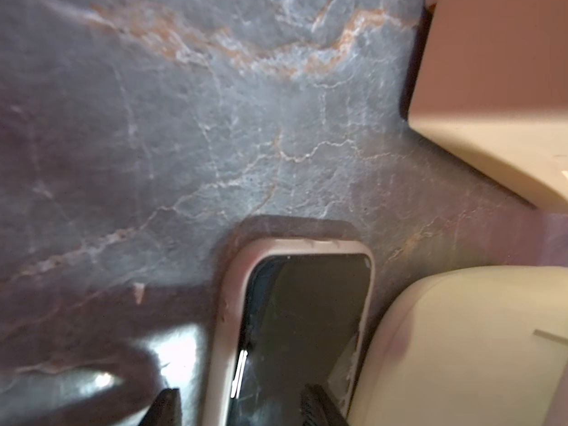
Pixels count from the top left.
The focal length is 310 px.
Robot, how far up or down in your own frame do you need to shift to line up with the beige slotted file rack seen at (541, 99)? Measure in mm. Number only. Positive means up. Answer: 78
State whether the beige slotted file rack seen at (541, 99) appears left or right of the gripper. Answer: right
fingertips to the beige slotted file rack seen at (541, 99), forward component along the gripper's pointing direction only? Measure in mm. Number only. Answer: 47
